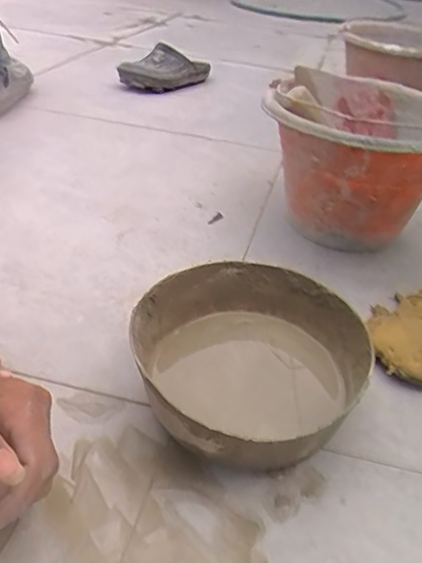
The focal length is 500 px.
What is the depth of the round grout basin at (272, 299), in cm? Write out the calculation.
Endpoints: (133, 358), (374, 358)
Physical span: about 19.7 cm
Span in pixels = 374 - 133 = 241 px
Depth = focal length * physical span / span in pixels = 500 * 19.7 / 241 = 40.9 cm
